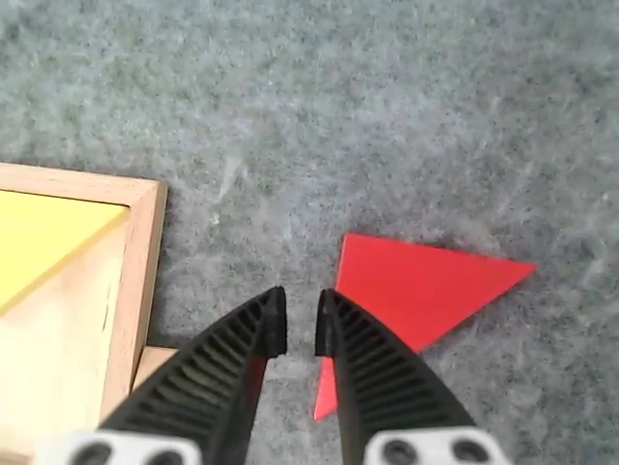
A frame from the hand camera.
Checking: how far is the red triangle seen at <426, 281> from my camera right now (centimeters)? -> 15.5 centimeters
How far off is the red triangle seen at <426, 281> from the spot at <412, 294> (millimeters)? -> 7 millimeters
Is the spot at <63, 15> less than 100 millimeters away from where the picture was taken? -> No
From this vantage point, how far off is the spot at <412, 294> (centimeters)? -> 15.5 centimeters
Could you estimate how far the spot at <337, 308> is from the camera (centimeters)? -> 12.0 centimeters
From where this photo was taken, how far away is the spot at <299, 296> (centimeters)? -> 16.6 centimeters
